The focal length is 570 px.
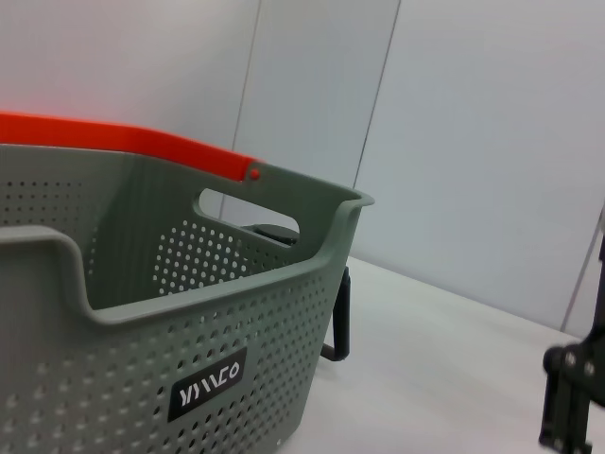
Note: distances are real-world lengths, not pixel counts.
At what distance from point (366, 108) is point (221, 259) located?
53.9 centimetres

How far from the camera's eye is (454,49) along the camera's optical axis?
2.991 feet

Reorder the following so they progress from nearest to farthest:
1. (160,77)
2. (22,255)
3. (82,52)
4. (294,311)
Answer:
1. (22,255)
2. (294,311)
3. (82,52)
4. (160,77)

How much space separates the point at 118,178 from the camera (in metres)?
0.520

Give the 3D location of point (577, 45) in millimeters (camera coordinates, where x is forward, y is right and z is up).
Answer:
(828, 399, 264)

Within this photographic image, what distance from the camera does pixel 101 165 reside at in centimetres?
50.3

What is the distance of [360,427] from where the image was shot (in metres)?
0.487

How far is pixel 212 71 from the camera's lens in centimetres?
61.9

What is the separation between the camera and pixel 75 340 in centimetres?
21.5

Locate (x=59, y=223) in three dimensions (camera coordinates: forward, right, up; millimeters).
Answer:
(488, -200, 6)

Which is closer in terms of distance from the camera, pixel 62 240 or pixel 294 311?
pixel 62 240

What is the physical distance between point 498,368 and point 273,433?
0.380m

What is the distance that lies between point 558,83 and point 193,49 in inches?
21.62

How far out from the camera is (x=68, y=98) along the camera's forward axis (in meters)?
0.483

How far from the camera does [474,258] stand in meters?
0.931

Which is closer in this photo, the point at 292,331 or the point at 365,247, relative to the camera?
the point at 292,331

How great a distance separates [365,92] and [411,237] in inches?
10.06

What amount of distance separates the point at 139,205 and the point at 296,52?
1.076ft

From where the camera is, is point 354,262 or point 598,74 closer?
point 598,74

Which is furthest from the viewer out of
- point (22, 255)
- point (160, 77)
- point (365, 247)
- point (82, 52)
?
point (365, 247)

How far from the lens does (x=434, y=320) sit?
79.5 cm

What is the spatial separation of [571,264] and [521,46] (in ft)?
1.088

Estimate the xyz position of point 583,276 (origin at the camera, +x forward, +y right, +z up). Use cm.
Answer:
(85.5, 42.2, -6.7)
